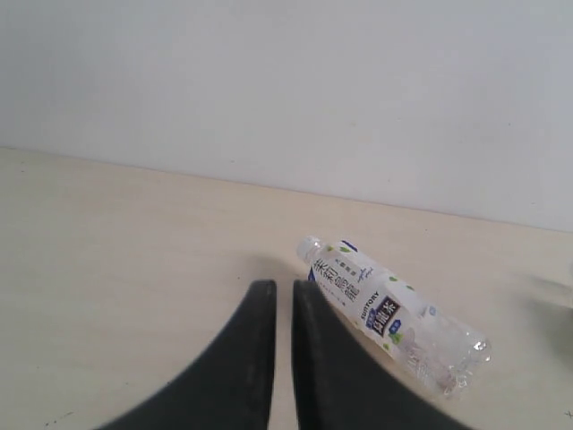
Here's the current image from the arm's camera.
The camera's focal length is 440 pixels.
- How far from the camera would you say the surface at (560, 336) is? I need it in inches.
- Roughly 19.3 inches
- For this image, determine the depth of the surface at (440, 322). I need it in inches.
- Roughly 14.6 inches
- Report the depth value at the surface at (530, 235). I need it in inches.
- Roughly 28.5 inches
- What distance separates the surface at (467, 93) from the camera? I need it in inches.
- Roughly 25.1 inches
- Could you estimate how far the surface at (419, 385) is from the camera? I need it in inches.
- Roughly 15.4 inches
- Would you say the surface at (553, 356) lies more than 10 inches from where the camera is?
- Yes
